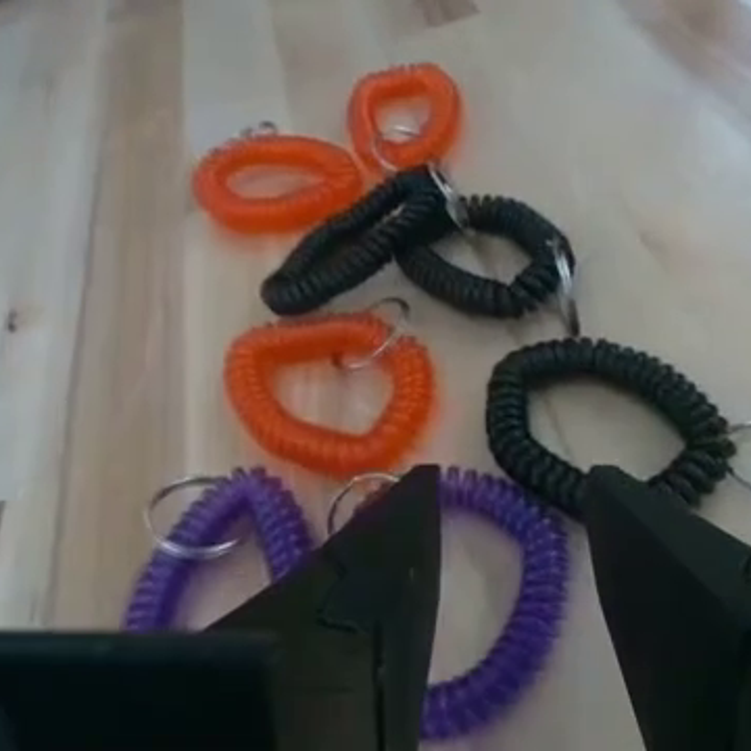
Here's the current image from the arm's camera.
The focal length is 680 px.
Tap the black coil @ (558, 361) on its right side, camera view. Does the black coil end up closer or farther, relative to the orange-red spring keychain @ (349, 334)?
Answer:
closer
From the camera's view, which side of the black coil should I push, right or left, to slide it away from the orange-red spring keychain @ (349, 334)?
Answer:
left
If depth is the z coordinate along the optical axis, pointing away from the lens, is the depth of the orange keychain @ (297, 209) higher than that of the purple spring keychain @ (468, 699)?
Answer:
yes
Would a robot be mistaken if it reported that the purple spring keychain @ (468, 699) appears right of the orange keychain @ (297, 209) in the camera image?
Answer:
no
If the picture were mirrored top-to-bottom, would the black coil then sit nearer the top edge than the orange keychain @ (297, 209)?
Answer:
yes
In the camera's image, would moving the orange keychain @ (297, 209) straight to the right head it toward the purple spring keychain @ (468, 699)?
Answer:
yes
